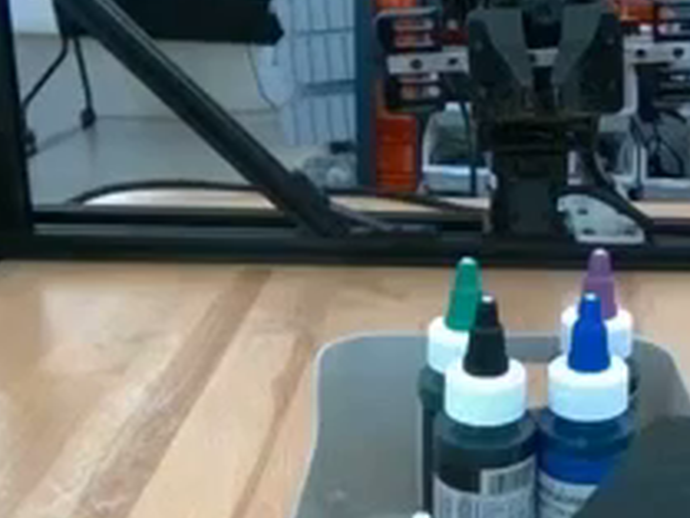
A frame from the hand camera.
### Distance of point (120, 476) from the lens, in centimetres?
Around 50.2 cm.

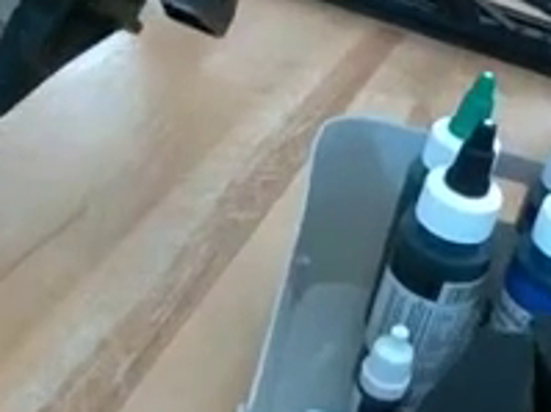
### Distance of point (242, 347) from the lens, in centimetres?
Around 35.8 cm.

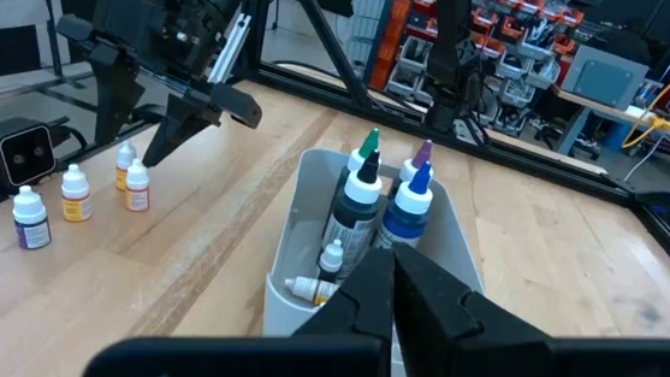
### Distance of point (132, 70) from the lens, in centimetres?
Around 35.9 cm.

